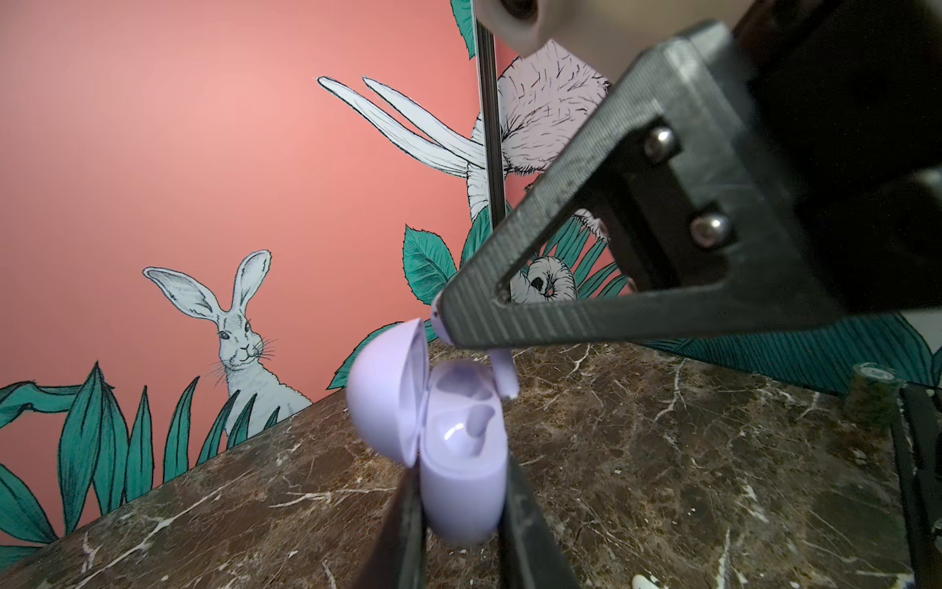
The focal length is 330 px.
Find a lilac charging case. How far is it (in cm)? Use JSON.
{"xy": [433, 418], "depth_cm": 7.8}
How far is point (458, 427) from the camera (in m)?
0.078
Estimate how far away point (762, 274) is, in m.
0.066
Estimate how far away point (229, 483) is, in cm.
47.3
